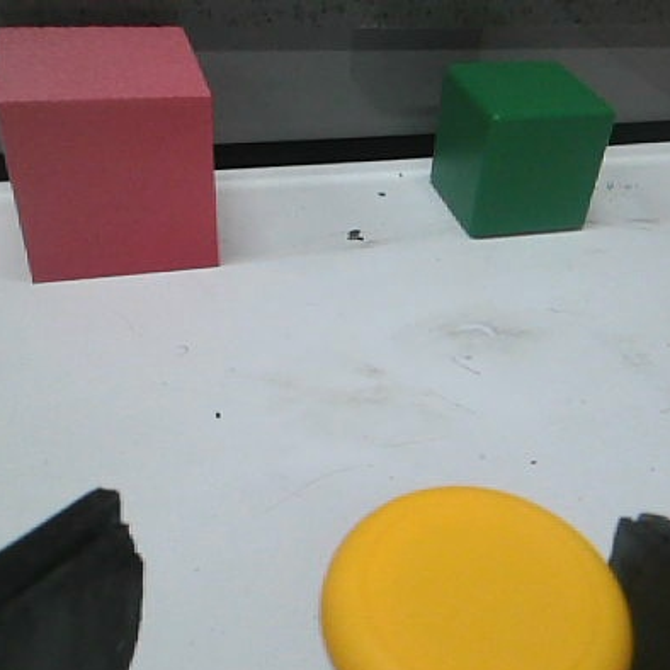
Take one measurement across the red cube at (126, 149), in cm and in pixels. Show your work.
Physical size ≈ 5.8 cm
Edge pixels: (6, 155), (212, 146)
Apparent size = √((212 − 6)² + (155 − 146)²) = 206 px
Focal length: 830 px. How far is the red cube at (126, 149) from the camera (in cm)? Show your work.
Distance from the camera = focal length × physical size ÷ apparent size = 830 × 5.8 ÷ 206 = 23.4 cm
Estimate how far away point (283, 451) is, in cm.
22.0
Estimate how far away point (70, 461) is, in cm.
20.9
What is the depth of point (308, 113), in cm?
34.1
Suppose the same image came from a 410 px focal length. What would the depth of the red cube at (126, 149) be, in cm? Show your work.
Distance from the camera = focal length × physical size ÷ apparent size = 410 × 5.8 ÷ 206 = 11.5 cm
